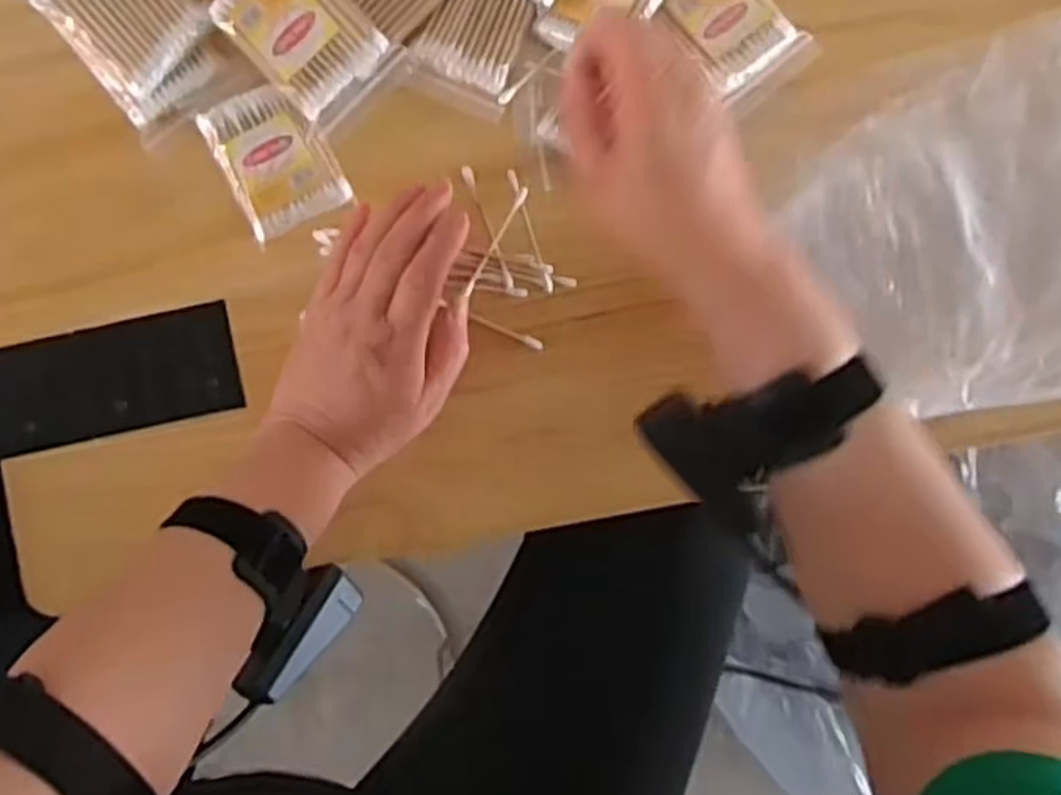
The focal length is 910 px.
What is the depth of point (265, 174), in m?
0.485
